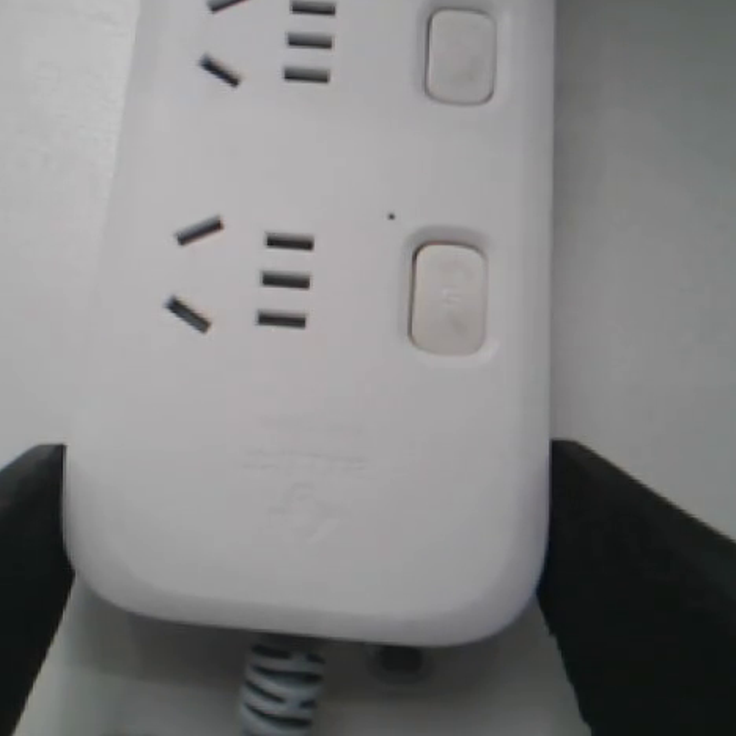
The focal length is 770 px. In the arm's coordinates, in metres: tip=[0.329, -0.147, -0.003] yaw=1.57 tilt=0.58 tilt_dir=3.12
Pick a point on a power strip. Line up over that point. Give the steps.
Power strip: pixel (310, 441)
Going straight down, the gripper lands at: (309, 530)
Error right in the picture ≈ -0.001 m
Error up in the picture ≈ 0.013 m
Picture right, in the arm's axes = (cos(yaw), sin(yaw)) = (cos(1.57), sin(1.57)) = (0.001, 1.000)
Picture up, in the arm's axes = (-sin(yaw), cos(yaw)) = (-1.000, 0.001)
Move = error right * picture right + error up * picture up = -0.001 * (0.001, 1.000) + 0.013 * (-1.000, 0.001) = (-0.013, -0.001) m
Target = tip + move = (0.329, -0.147) + (-0.013, -0.001) = (0.316, -0.148) m
Distance to move = sqrt((-0.013)^2 + (-0.001)^2) = 0.013 m
Already lined up (within 0.02 m)? 0.013 < 0.02, so yes
